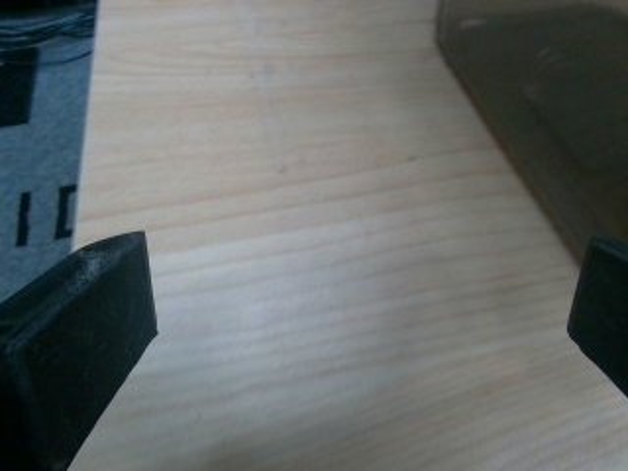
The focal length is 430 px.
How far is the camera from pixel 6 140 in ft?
3.351

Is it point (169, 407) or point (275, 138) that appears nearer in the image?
point (169, 407)

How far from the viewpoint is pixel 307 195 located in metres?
0.170

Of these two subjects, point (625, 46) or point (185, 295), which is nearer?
point (185, 295)

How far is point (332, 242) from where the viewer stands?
0.157 metres

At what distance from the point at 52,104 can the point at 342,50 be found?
1126 millimetres

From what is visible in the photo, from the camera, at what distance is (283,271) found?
151mm

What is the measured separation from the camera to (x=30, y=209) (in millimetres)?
912

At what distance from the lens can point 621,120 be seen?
0.636 ft

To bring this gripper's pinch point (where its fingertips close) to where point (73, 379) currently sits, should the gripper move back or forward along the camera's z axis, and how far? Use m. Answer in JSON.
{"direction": "back", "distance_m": 0.050}

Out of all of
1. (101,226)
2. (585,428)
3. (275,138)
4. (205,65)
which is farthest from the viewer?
(205,65)

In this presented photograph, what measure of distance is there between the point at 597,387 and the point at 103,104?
22.5 centimetres

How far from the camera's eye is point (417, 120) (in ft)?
0.634

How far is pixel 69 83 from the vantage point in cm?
113.0

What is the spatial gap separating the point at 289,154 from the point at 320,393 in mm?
99

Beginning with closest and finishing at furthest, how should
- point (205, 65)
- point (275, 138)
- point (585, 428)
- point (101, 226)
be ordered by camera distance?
point (585, 428)
point (101, 226)
point (275, 138)
point (205, 65)

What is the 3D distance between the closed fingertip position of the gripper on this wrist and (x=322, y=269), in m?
0.039

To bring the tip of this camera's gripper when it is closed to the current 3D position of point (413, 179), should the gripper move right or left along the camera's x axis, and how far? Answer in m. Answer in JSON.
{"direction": "right", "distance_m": 0.029}

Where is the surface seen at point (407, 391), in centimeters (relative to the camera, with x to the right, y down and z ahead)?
(2.8, 4.7, 12.8)

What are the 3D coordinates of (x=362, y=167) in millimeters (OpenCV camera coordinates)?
(20, -28, 177)

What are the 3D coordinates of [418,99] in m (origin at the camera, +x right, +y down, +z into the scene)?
(0.050, -0.065, 0.201)

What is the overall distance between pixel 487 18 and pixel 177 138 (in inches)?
7.30

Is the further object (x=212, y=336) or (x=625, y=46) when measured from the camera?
(x=625, y=46)

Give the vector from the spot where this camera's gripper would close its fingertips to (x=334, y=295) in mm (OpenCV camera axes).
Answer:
(-5, 13, 33)

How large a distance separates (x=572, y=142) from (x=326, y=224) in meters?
0.119

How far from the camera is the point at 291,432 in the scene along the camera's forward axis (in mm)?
122

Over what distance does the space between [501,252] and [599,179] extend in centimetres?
6.1
